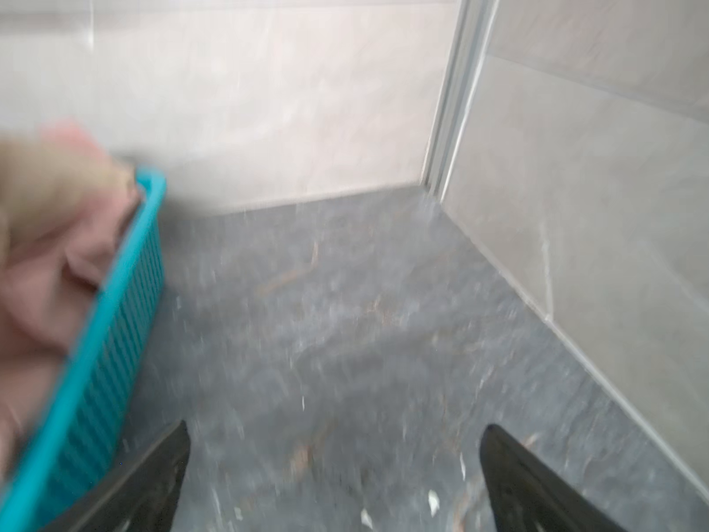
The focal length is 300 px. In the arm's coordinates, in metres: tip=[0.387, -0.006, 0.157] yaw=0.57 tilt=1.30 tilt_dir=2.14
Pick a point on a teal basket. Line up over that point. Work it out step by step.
Teal basket: at (112, 368)
Where the gripper would land: (334, 527)
Gap right in the picture ≈ -0.155 m
Gap up in the picture ≈ 0.075 m
Picture right, in the arm's axes = (cos(yaw), sin(yaw)) = (cos(0.57), sin(0.57)) = (0.842, 0.540)
Picture up, in the arm's axes = (-sin(yaw), cos(yaw)) = (-0.540, 0.842)
Move = gap right * picture right + gap up * picture up = -0.155 * (0.842, 0.540) + 0.075 * (-0.540, 0.842) = (-0.171, -0.021) m
Target = tip + move = (0.387, -0.006) + (-0.171, -0.021) = (0.216, -0.027) m
Length of the move = sqrt((-0.171)^2 + (-0.021)^2) = 0.172 m
Lined up before moving (within 0.02 m)? 0.172 >= 0.02, so no
